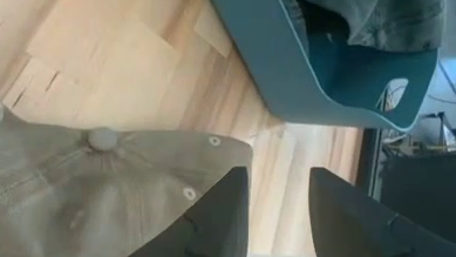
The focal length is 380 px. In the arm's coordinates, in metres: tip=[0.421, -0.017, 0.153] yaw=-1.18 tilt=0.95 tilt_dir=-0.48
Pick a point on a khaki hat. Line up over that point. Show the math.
Khaki hat: at (75, 197)
Spot straight below the gripper: (102, 187)
Gap right in the image ≈ -0.011 m
Gap up in the image ≈ -0.005 m
Image right, in the arm's axes = (cos(yaw), sin(yaw)) = (cos(-1.18), sin(-1.18)) = (0.381, -0.925)
Image up, in the arm's axes = (-sin(yaw), cos(yaw)) = (0.925, 0.381)
Move = gap right * image right + gap up * image up = -0.011 * (0.381, -0.925) + (-0.005) * (0.925, 0.381) = (-0.009, 0.008) m
Goal = tip + move = (0.421, -0.017) + (-0.009, 0.008) = (0.412, -0.009) m
Distance to move = sqrt((-0.009)^2 + 0.008^2) = 0.012 m
Already lined up (within 0.02 m)? 0.012 < 0.02, so yes
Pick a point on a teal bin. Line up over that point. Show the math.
Teal bin: at (273, 58)
Spot straight below the gripper: (102, 187)
Gap right in the image ≈ 0.143 m
Gap up in the image ≈ 0.106 m
Image right, in the arm's axes = (cos(yaw), sin(yaw)) = (cos(-1.18), sin(-1.18)) = (0.381, -0.925)
Image up, in the arm's axes = (-sin(yaw), cos(yaw)) = (0.925, 0.381)
Move = gap right * image right + gap up * image up = 0.143 * (0.381, -0.925) + 0.106 * (0.925, 0.381) = (0.153, -0.092) m
Goal = tip + move = (0.421, -0.017) + (0.153, -0.092) = (0.574, -0.109) m
Distance to move = sqrt(0.153^2 + (-0.092)^2) = 0.179 m
Already lined up (within 0.02 m)? 0.179 >= 0.02, so no
